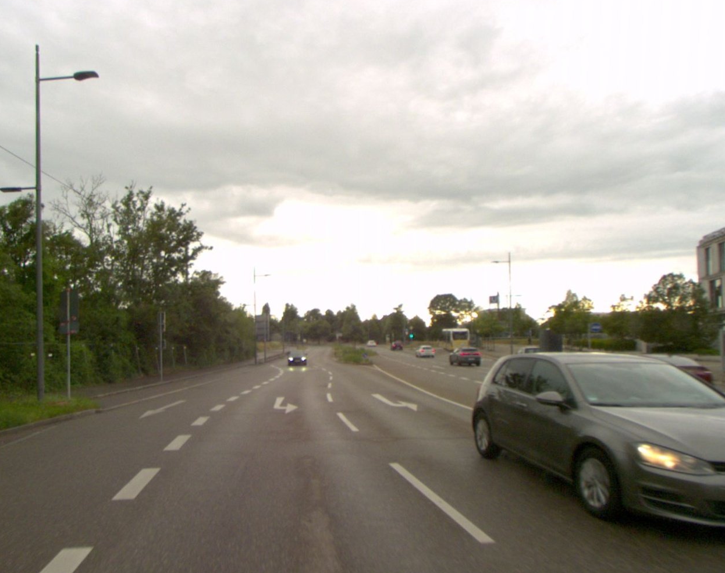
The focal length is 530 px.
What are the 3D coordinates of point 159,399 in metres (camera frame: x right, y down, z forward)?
(-7.66, 4.16, 18.43)

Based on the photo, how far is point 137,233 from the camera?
36.3 meters

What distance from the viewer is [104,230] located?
3119cm

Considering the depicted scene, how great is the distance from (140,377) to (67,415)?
1817cm

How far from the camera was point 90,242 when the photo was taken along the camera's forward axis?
3129 cm

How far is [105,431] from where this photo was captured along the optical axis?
10735 mm

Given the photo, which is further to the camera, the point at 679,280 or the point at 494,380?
the point at 679,280

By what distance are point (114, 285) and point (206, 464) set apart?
2821 cm

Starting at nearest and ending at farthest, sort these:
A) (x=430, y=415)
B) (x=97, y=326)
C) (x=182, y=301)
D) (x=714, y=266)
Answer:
(x=430, y=415) < (x=97, y=326) < (x=182, y=301) < (x=714, y=266)

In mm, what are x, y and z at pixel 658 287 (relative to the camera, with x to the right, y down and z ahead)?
(23899, 483, 48977)

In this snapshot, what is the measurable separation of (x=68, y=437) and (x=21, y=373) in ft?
36.4

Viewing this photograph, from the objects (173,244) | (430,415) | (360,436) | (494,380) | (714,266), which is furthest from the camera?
(714,266)

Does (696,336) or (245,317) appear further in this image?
(245,317)

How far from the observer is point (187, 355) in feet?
134

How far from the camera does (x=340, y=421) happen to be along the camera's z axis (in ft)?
40.1

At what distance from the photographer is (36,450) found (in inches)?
342

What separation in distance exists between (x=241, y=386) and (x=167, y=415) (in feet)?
34.5

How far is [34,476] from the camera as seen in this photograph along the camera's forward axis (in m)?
6.73

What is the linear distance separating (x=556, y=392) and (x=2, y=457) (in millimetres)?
9097

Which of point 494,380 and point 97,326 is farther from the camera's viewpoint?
point 97,326

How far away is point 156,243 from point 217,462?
28.4 metres

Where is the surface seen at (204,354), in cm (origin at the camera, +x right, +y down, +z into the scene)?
(-1403, 586, 4410)

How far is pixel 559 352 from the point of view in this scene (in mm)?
60389
